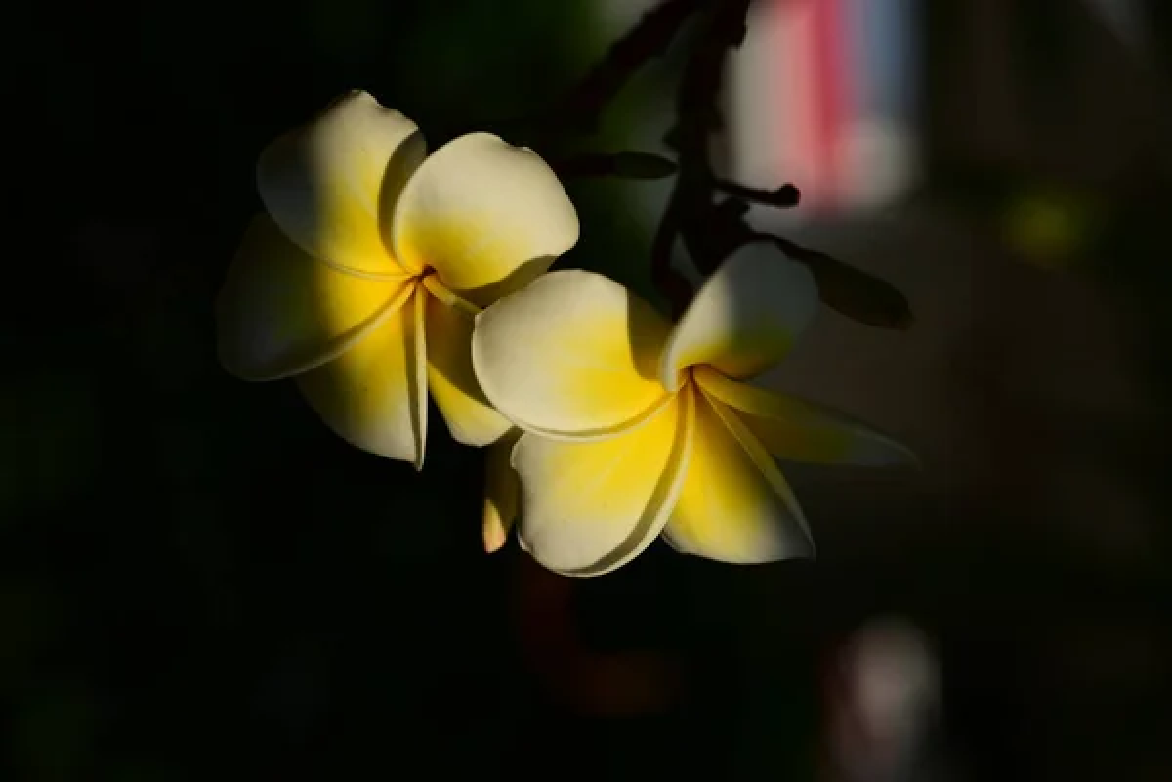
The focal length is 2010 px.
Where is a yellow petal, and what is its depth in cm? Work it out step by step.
Pixel: (803, 427)
Opposite edges: (694, 376), (913, 462)
Apparent size = sqrt((913 - 694)^2 + (462 - 376)^2) = 235 px
Physical size ≈ 4.0 cm
Distance = focal length * physical size / apparent size = 2010 * 4.0 / 235 = 34.2 cm
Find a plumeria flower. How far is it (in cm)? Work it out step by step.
Pixel: (661, 417)
Opposite edges: (485, 393), (907, 452)
Apparent size = sqrt((907 - 485)^2 + (452 - 393)^2) = 426 px
Physical size ≈ 7.4 cm
Distance = focal length * physical size / apparent size = 2010 * 7.4 / 426 = 34.9 cm
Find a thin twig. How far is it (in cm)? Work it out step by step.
Pixel: (762, 196)
Opposite edges: (713, 182), (799, 200)
Apparent size = sqrt((799 - 713)^2 + (200 - 182)^2) = 88 px
Physical size ≈ 1.6 cm
Distance = focal length * physical size / apparent size = 2010 * 1.6 / 88 = 36.5 cm
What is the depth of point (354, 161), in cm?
34.5
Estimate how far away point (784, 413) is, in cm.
34.0
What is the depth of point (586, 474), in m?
0.35
